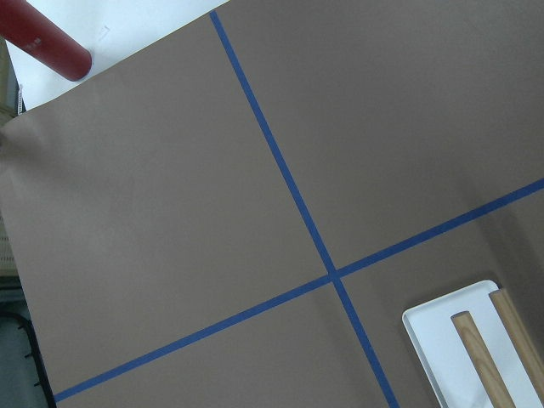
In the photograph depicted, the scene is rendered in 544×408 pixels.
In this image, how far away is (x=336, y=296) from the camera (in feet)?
1.51

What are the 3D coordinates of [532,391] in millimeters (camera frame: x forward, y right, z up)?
(403, 267, -190)

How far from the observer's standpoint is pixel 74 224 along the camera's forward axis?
0.55m

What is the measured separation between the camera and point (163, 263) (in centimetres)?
51.0

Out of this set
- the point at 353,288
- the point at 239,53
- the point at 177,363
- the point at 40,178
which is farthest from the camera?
the point at 40,178

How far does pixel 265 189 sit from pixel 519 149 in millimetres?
294

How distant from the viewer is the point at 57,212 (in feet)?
1.82

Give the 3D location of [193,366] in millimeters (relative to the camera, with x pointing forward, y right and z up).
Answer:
(482, -96, -196)

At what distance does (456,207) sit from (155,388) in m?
0.42

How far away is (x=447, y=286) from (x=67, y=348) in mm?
481

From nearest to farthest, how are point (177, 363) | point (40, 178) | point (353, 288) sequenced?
point (353, 288), point (177, 363), point (40, 178)

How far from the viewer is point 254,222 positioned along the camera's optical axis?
0.49m

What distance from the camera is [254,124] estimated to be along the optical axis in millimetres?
512

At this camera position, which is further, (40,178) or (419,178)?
(40,178)

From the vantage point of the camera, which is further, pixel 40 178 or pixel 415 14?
pixel 40 178

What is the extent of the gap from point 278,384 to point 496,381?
242 millimetres

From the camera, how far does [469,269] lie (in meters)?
0.43

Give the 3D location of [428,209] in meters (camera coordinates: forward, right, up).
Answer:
(0.453, 0.179, -0.004)

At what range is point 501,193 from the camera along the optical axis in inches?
17.30

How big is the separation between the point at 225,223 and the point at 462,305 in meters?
0.29

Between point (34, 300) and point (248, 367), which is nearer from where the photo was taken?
point (248, 367)

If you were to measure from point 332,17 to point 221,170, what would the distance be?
245mm

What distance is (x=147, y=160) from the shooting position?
53.6 centimetres
